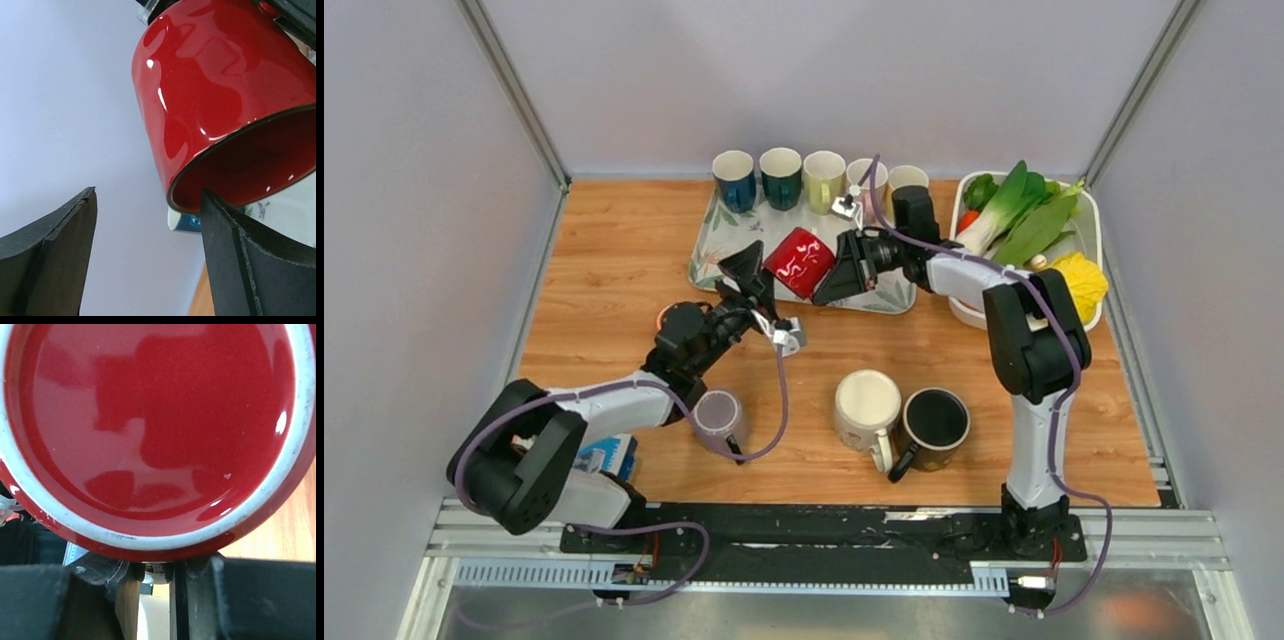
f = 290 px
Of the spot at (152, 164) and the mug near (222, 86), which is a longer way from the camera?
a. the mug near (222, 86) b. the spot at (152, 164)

b

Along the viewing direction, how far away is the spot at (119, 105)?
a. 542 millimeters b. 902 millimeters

a

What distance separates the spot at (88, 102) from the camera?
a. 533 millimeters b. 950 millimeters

a

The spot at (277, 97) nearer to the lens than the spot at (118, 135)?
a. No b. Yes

b

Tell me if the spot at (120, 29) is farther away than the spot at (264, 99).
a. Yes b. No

a

